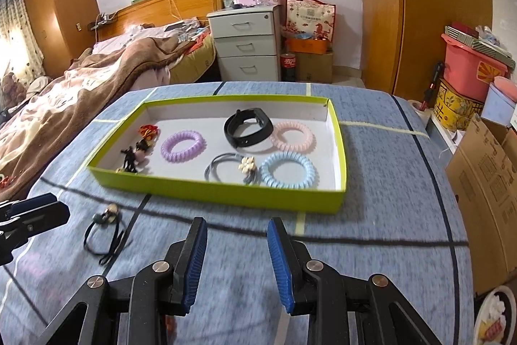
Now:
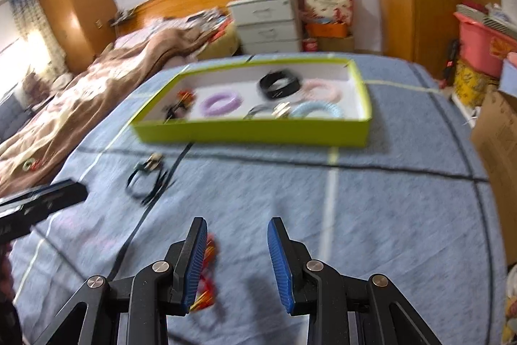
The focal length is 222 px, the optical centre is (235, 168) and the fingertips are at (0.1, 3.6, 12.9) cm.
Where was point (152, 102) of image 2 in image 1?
[112, 139]
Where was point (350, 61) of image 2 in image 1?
[329, 101]
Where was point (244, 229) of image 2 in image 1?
[202, 307]
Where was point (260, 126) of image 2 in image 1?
[220, 189]
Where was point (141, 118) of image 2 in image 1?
[98, 160]
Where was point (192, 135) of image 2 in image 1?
[149, 189]
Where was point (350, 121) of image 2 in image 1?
[321, 191]
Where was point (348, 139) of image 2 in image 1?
[318, 205]
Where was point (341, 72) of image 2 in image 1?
[319, 112]
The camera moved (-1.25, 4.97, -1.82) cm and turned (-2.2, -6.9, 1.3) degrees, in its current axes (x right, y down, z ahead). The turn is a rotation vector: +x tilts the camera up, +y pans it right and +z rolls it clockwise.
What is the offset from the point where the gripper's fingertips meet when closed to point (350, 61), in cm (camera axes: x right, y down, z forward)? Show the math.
Same point in image 1: (329, 101)
Lens distortion: too large to triangulate
Estimated depth ≈ 24.4 cm
Right of the camera ≈ 15.5 cm
Down from the camera ≈ -14.5 cm
Offset = (right, down, depth) - fingertips = (15.5, -14.5, 24.4) - (0.1, 3.6, 12.9) = (15.4, -18.1, 11.5) cm
Is that point where the fingertips would close? no
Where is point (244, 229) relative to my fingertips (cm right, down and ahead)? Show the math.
Same point in image 1: (202, 307)
Lens distortion: too large to triangulate
Estimated depth ≈ 16.1 cm
Right of the camera = (x - centre x) · depth / focal length = (244 - 235) · 16.1 / 222 = 0.7 cm
Down from the camera = (y - centre y) · depth / focal length = (229 - 168) · 16.1 / 222 = 4.4 cm
Offset = (right, down, depth) - fingertips = (0.7, 4.4, 16.1) - (0.1, 3.6, 12.9) = (0.6, 0.8, 3.2) cm
Is that point where the fingertips would close? no
